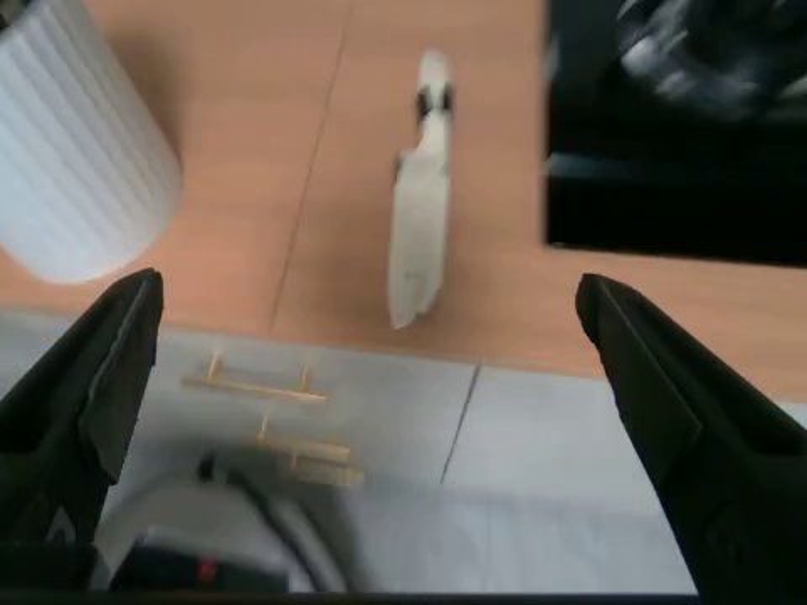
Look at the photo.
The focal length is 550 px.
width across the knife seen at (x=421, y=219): 4.5 cm
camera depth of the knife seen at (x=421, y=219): 42.3 cm
